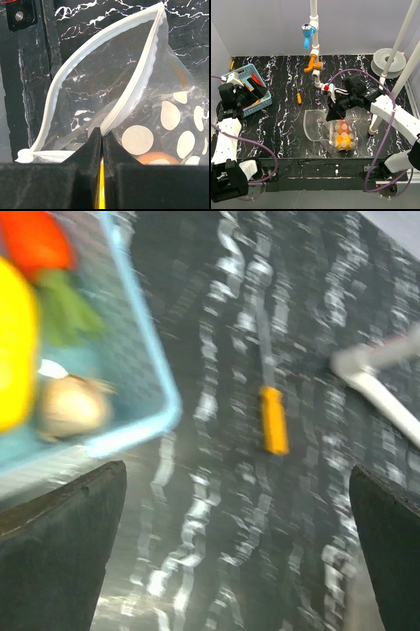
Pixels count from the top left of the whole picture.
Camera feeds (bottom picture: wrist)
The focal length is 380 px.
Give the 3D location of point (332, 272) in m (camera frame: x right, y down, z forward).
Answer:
(0.165, -0.200, 0.498)

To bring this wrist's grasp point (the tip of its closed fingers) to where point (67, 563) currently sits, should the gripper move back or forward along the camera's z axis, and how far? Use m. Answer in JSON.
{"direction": "back", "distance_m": 0.046}

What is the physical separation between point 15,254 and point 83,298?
50 mm

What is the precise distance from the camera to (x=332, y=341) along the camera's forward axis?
0.479 metres

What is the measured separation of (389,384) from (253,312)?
0.844 ft

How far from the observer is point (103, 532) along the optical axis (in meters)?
0.128

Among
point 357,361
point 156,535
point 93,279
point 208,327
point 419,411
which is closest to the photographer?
point 93,279

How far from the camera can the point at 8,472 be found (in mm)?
199

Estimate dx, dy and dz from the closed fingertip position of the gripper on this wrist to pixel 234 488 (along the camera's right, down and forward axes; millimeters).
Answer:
(14, 47, 222)

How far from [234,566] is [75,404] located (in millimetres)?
213

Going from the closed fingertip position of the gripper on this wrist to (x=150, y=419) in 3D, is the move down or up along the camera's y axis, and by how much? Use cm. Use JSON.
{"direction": "up", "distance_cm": 2.0}

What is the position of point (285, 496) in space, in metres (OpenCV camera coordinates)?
(0.082, 0.082, 0.404)

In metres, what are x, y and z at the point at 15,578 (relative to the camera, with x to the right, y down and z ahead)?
(-0.040, 0.033, 0.080)

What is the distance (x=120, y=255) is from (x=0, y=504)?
182 millimetres

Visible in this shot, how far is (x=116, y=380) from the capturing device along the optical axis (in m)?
0.299

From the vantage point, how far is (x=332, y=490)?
0.444 metres

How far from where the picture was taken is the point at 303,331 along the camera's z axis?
453mm

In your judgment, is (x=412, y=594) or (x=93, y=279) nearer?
(x=412, y=594)

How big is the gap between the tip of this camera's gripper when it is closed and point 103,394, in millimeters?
156

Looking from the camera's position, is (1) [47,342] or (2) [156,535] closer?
(1) [47,342]

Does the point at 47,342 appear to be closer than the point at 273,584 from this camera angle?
Yes

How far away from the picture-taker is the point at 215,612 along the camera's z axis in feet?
1.123

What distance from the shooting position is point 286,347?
0.434m

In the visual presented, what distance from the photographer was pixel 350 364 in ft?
1.452

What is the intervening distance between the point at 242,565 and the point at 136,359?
223 mm

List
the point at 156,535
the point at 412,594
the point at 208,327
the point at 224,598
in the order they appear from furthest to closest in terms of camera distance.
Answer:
1. the point at 208,327
2. the point at 224,598
3. the point at 156,535
4. the point at 412,594

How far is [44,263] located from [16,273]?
0.022m
